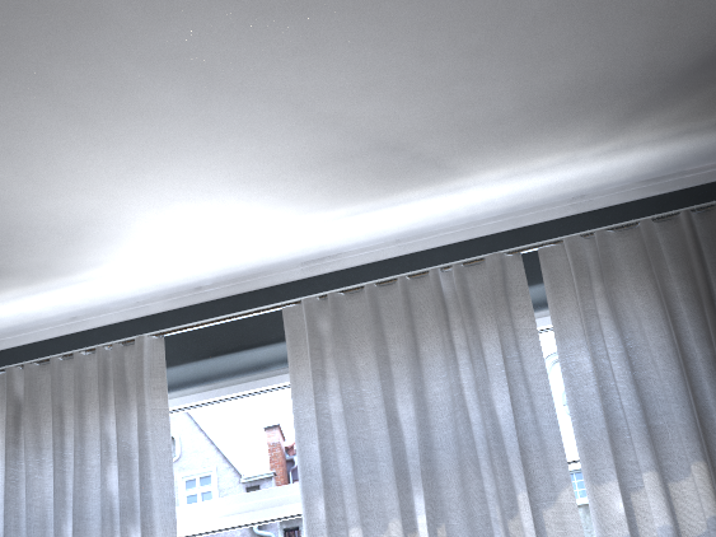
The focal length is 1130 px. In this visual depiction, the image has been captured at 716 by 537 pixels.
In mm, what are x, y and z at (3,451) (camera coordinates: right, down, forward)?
(-1251, 643, 3982)

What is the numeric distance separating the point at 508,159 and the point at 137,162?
46.2 inches

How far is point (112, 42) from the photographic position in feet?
9.27

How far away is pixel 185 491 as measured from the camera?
4.16 meters

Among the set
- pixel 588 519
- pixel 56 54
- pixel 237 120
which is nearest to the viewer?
pixel 56 54

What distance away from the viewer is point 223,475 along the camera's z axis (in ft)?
13.6

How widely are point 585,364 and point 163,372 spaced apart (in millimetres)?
1443

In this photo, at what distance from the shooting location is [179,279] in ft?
13.5

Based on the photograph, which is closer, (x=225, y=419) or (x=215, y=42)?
(x=215, y=42)

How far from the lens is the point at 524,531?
11.1 ft

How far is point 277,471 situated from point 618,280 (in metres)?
1.41

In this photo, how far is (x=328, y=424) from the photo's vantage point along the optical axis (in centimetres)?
365

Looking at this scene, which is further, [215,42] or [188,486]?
[188,486]

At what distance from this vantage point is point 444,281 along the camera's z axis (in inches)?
148

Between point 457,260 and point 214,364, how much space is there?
0.97m

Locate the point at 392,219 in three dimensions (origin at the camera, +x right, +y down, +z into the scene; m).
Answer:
(0.12, -0.17, 3.90)

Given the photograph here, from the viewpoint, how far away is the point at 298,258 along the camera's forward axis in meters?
4.09

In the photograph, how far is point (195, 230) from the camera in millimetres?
3792

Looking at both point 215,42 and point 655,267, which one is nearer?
point 215,42

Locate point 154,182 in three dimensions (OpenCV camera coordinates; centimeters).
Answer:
(-63, -27, 347)

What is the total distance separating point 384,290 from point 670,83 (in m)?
1.15

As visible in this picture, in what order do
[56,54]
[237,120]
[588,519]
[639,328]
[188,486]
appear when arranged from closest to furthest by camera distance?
[56,54] < [237,120] < [639,328] < [588,519] < [188,486]

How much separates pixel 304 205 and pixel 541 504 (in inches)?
47.8
